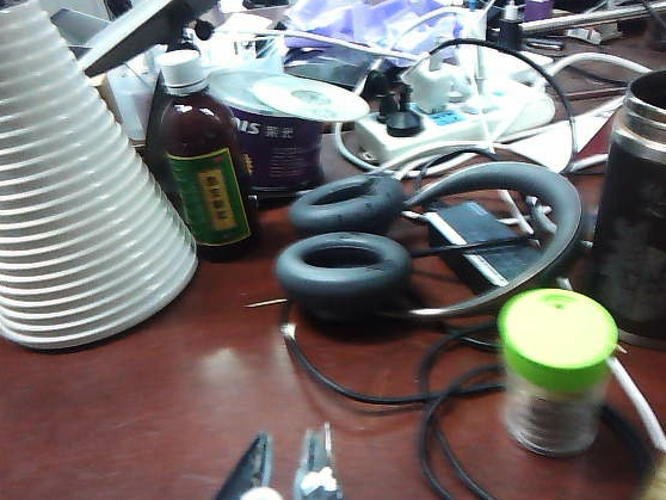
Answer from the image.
Query: Along the viewing direction, how far away is point [30, 10]? Answer in a sentence.
Result: The depth is 35.1 centimeters.
Query: camera to point [55, 314] distance pls
Tell me briefly.
Result: Around 40.2 centimeters.
Query: How far does point [441, 477] lie from the point of view of this shot? Answer in a sentence.
Result: Point [441, 477] sits about 29.8 centimeters away.
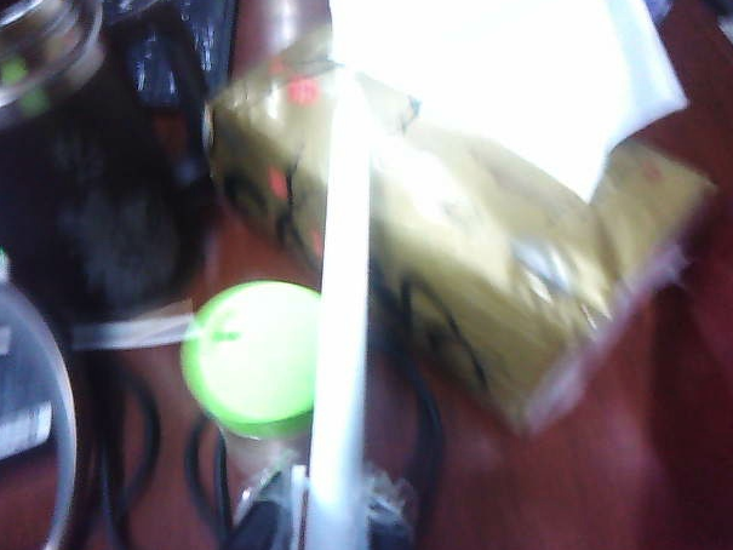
Query: Along the viewing direction, how far away is point [526, 388]? Answer in a sentence.
Result: The depth is 19.9 centimeters.
Query: camera to point [7, 44] distance pls
Tell me briefly.
Result: Around 16.5 centimeters.
Query: How far does point [374, 118] lie from the point of view of this shot? Answer in a sentence.
Result: Point [374, 118] sits about 21.2 centimeters away.
